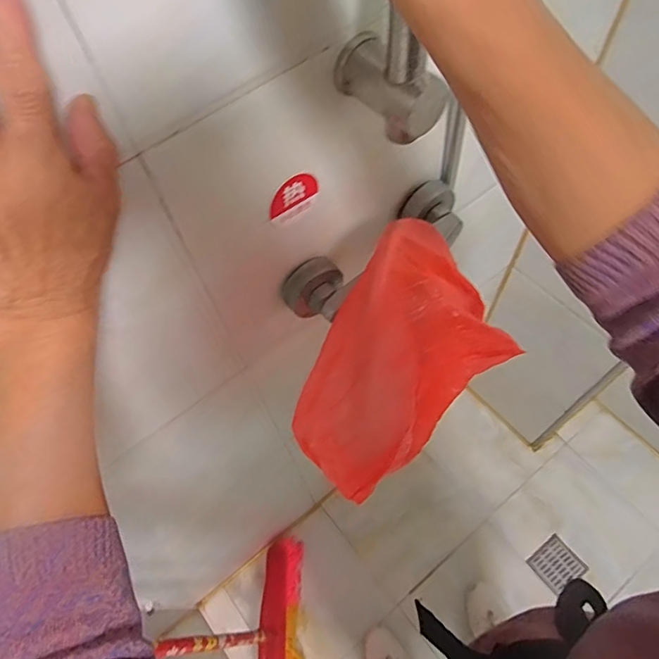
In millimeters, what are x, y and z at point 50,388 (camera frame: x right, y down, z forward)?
(-146, 31, 266)

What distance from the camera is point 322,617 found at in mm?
1172

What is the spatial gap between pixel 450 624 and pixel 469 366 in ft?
2.811

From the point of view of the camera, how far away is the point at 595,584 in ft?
3.835

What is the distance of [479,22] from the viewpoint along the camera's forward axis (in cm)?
17.3

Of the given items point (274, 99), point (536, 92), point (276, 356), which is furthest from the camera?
point (276, 356)

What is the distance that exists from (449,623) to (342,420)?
34.74 inches

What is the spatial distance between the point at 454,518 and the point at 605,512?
0.366 m

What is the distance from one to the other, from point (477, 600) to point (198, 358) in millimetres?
960

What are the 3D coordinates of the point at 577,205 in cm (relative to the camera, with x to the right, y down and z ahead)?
(10.8, -5.4, 22.2)

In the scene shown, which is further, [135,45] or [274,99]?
[274,99]

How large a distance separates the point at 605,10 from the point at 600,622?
0.575 meters

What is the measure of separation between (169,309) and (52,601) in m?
0.227

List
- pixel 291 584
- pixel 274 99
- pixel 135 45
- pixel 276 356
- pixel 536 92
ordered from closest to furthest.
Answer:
pixel 536 92, pixel 135 45, pixel 274 99, pixel 276 356, pixel 291 584

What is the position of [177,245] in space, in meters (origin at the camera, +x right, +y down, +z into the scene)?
(-0.109, -0.061, 0.367)

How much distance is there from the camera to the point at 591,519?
4.094 ft

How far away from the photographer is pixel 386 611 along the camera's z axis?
1164 millimetres

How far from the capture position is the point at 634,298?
0.817ft

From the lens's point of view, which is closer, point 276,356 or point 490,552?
point 276,356

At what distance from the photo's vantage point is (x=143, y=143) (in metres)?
0.292

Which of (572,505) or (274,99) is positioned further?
(572,505)

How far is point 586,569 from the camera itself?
1168mm

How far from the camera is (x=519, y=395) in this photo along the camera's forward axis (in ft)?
4.526
